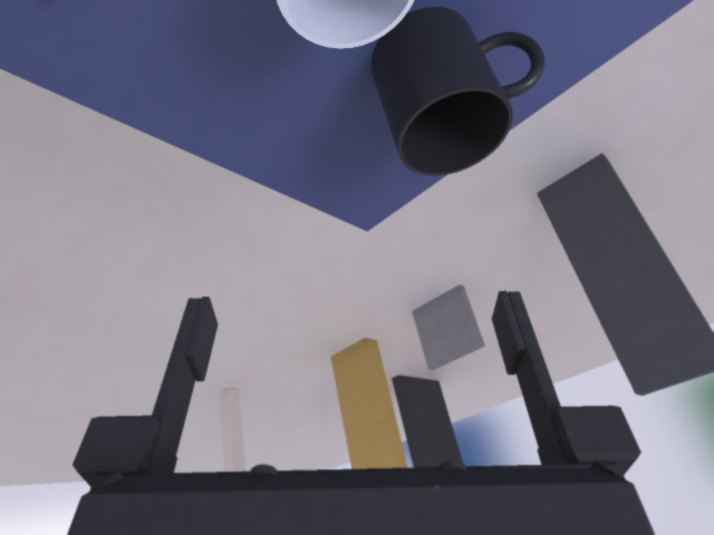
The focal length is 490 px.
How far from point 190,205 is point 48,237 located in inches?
16.57

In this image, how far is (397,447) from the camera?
2365mm

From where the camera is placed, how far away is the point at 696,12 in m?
1.217

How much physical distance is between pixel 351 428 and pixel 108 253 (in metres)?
1.493

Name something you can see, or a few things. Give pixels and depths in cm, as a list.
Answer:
- mug (441, 69): 33.8 cm

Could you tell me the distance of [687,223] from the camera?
2.222 meters

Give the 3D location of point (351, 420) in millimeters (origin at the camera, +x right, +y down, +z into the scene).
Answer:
(-26, 783, 2527)

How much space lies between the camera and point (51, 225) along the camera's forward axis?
1.397 meters

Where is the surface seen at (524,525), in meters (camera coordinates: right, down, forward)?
(0.026, 0.040, 0.077)

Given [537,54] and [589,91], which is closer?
[537,54]

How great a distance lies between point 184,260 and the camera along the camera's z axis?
65.86 inches

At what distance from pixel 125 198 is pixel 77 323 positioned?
30.92 inches

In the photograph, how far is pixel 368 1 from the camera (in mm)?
308

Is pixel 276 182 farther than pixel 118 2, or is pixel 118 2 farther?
pixel 276 182

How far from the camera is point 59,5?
318 mm

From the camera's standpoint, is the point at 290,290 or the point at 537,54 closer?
the point at 537,54

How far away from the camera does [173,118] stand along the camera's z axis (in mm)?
411

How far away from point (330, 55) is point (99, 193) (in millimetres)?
1153
